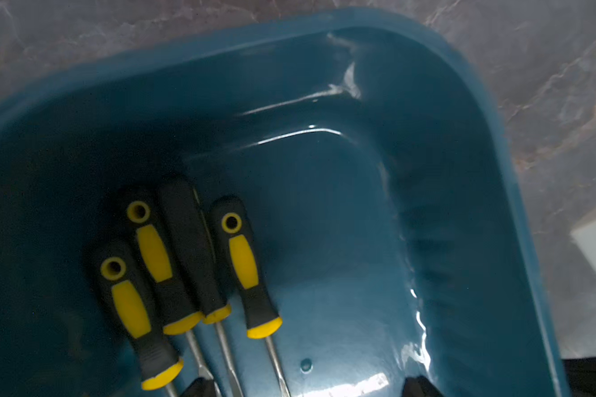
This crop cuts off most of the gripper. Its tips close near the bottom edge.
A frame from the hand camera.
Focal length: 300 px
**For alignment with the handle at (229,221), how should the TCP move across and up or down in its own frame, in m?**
0.034 left, 0.028 up

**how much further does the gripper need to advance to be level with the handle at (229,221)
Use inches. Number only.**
2.1

